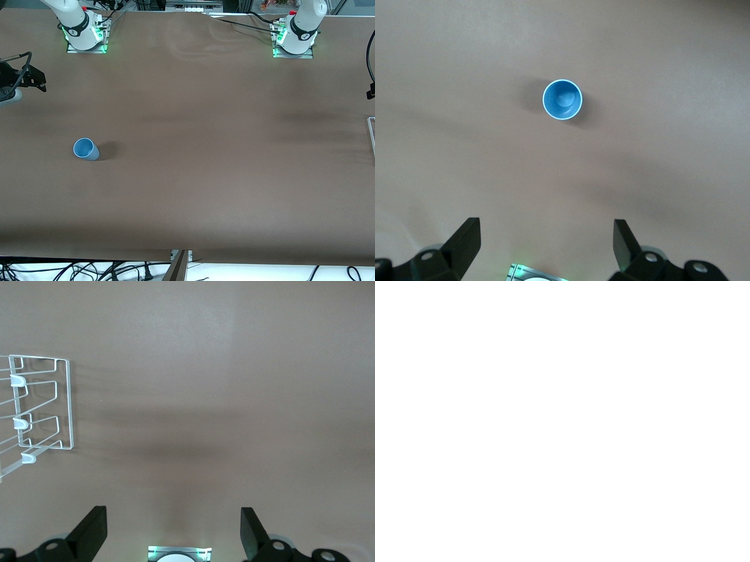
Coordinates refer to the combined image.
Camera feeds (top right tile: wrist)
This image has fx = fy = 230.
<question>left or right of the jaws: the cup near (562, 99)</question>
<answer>right</answer>
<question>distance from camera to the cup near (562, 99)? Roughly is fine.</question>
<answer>550 millimetres</answer>
